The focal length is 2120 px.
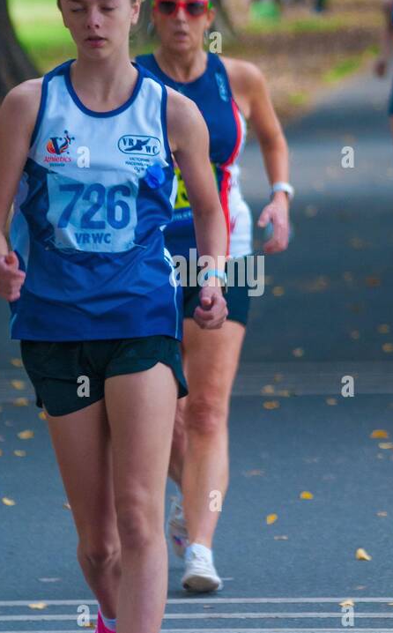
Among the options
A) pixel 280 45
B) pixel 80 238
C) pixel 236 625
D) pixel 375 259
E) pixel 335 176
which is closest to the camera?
pixel 80 238

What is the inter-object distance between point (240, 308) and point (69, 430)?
1926 mm

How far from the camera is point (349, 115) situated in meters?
26.1

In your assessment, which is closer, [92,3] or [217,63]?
[92,3]

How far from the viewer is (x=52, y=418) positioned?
5184 millimetres

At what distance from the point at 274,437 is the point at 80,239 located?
14.4ft

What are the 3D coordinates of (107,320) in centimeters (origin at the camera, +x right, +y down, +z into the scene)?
(-21, 1, 506)

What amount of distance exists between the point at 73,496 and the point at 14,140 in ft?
2.95

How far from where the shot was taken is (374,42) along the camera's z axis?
3868 centimetres

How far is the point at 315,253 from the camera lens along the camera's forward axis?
1515 centimetres

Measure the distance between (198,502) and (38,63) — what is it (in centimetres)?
2845

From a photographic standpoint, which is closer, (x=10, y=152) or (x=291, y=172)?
(x=10, y=152)

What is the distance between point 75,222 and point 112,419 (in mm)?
481

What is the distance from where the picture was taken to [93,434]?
16.9 ft

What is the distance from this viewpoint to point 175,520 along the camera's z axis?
23.5 feet

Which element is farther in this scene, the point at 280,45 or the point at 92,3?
the point at 280,45

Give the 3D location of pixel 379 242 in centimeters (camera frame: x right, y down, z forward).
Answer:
(134, -55, 1557)

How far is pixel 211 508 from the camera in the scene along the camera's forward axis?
22.5 feet

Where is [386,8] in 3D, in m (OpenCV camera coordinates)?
(1.27, -2.06, 14.17)

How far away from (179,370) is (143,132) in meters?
0.60

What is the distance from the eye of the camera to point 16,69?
27817 mm

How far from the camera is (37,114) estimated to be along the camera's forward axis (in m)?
5.09

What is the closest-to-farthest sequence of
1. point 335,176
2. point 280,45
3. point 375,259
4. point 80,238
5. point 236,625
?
point 80,238
point 236,625
point 375,259
point 335,176
point 280,45
